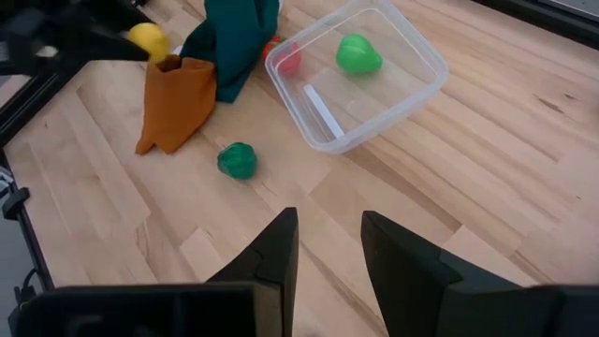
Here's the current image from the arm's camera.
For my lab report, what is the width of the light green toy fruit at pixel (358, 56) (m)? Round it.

0.05 metres or so.

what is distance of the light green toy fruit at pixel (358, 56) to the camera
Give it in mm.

Close to 388 millimetres.

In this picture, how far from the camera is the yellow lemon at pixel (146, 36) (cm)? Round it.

The yellow lemon at pixel (146, 36) sits about 33 centimetres away.

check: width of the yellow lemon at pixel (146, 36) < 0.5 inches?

No

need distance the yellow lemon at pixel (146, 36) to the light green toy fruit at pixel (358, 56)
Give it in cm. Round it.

Looks like 25 centimetres.

